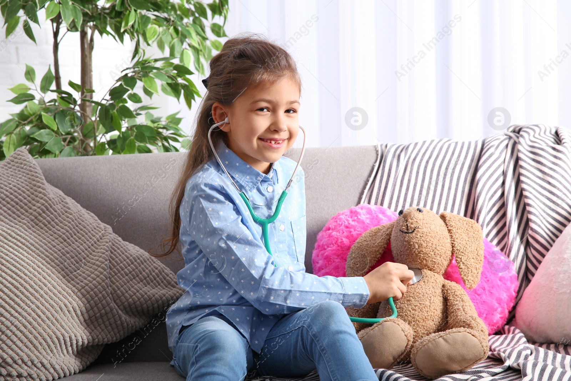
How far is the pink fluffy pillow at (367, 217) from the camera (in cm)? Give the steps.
Edge pixels: (320, 231), (516, 295)
Physical size ≈ 30.6 cm
Size in pixels = √((516 − 320)² + (295 − 231)²) = 206 px
Focal length ≈ 1470 px
Distance = focal length × physical size ÷ size in pixels = 1470 × 30.6 ÷ 206 = 218.4 cm
